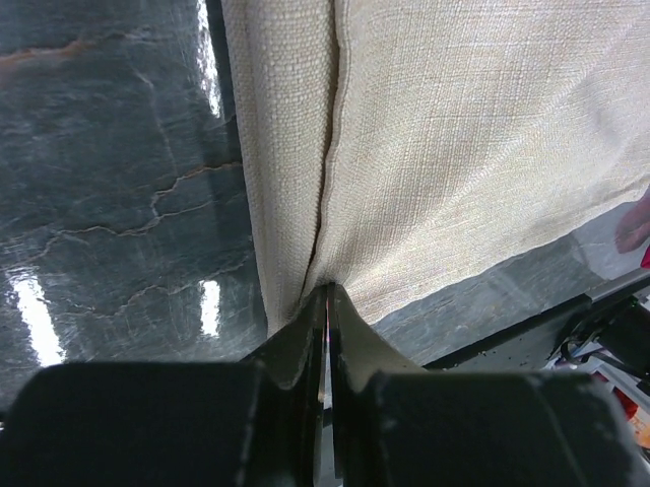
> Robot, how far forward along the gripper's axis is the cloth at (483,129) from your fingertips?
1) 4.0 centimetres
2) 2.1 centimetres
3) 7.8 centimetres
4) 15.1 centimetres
1
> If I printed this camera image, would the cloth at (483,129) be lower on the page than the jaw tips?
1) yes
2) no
2
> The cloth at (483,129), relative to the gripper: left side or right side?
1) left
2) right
2
